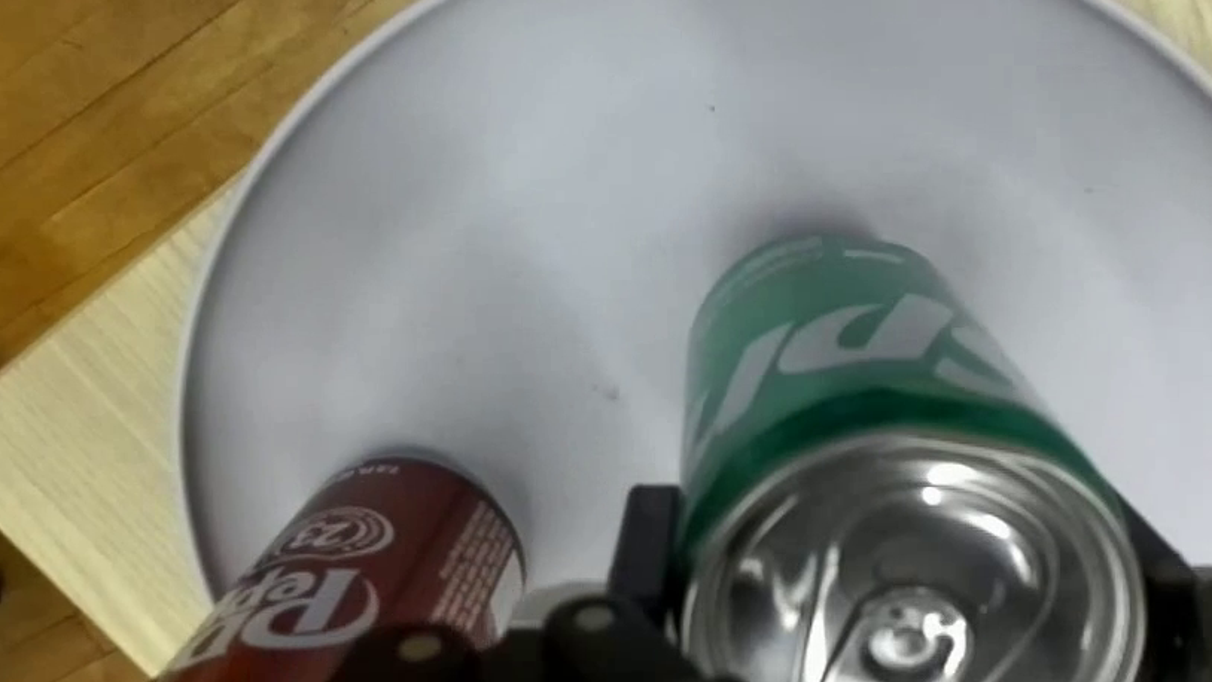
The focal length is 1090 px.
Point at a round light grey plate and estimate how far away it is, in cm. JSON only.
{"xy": [724, 75], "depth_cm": 21.9}
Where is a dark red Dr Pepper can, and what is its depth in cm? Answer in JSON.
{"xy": [393, 551], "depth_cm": 22.1}
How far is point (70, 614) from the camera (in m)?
1.211
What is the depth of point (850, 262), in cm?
19.4
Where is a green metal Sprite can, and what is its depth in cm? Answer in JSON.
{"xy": [916, 600], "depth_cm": 13.8}
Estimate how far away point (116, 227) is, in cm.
102.5
